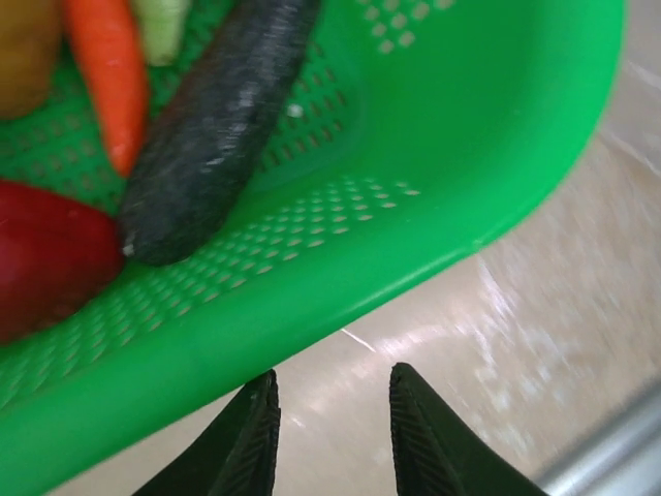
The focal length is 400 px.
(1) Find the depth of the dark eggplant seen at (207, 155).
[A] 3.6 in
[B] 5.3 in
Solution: B
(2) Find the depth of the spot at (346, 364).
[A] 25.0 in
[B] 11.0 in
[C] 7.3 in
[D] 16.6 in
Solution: C
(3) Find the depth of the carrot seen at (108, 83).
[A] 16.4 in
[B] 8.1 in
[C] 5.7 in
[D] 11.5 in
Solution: C
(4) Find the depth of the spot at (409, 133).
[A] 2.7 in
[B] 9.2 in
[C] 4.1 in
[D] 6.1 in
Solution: D
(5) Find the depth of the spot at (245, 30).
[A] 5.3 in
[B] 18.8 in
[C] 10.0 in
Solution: A
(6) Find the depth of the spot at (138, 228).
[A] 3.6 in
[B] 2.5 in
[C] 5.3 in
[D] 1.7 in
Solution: C
